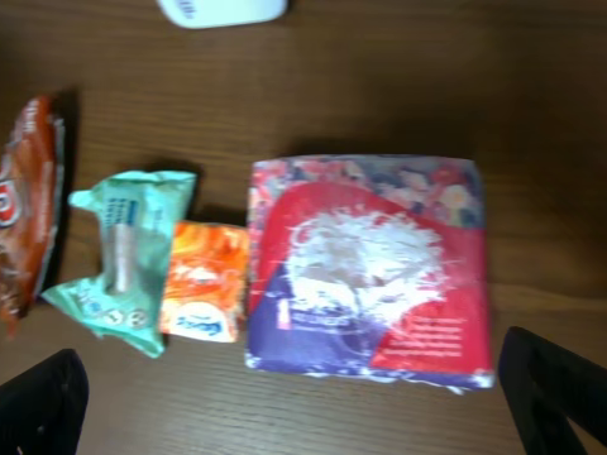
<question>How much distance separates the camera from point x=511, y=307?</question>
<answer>26.4cm.</answer>
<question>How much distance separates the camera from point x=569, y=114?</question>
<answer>27.3cm.</answer>
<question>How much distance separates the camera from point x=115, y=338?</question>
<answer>28.9cm.</answer>
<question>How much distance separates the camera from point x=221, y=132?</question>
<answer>29.7cm.</answer>
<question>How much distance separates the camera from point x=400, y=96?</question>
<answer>28.6cm.</answer>
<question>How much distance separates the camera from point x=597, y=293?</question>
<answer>26.0cm.</answer>
